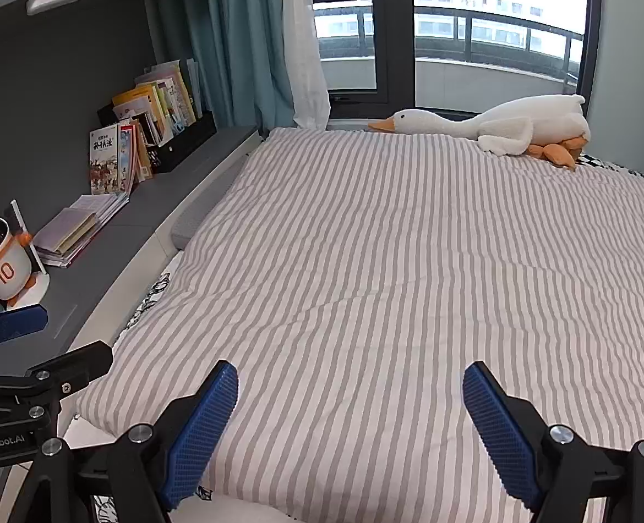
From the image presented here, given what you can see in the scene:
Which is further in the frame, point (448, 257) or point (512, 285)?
point (448, 257)

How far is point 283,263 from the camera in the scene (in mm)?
681

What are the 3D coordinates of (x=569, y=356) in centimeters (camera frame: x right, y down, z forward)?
(42.0, 15.9, 44.8)

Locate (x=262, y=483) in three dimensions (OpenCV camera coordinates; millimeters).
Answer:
(-79, 273, 352)

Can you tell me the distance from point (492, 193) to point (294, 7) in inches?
35.27

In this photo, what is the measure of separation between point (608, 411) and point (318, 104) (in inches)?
49.90

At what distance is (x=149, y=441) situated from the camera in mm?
73

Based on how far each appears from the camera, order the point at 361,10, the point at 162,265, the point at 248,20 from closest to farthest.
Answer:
the point at 162,265
the point at 248,20
the point at 361,10

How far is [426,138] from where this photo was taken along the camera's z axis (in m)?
0.98

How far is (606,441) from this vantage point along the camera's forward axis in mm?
303

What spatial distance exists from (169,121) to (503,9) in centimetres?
308.9

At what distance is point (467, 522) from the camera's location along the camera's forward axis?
289 mm

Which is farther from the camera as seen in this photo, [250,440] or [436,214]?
[436,214]

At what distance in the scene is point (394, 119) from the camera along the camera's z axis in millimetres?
1136

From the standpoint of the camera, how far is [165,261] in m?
0.82

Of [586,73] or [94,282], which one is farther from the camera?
[586,73]

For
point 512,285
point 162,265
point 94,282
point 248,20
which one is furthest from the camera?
point 248,20

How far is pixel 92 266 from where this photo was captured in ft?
2.26

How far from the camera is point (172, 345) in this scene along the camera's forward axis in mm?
505

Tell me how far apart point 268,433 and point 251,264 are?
0.36 meters

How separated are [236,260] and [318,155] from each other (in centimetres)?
42.3

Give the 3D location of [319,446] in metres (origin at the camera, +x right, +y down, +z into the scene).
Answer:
(-0.007, 0.235, 0.387)

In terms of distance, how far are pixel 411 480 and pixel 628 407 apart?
38.3 cm
